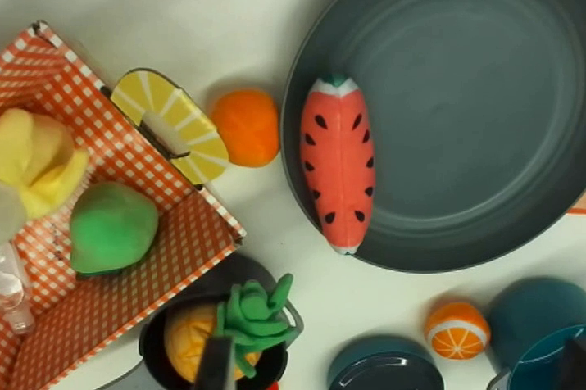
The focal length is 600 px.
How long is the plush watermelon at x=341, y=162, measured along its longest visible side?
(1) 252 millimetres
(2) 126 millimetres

2

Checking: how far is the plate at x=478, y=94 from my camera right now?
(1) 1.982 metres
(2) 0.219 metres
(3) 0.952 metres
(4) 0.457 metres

4

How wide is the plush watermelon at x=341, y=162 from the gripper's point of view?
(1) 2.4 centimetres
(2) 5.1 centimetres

2

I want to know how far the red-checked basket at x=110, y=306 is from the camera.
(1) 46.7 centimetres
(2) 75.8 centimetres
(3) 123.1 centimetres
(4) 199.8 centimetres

1

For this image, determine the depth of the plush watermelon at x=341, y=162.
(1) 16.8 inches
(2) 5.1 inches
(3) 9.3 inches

1

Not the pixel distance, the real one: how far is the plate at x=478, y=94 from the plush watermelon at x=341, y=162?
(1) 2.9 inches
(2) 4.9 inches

2

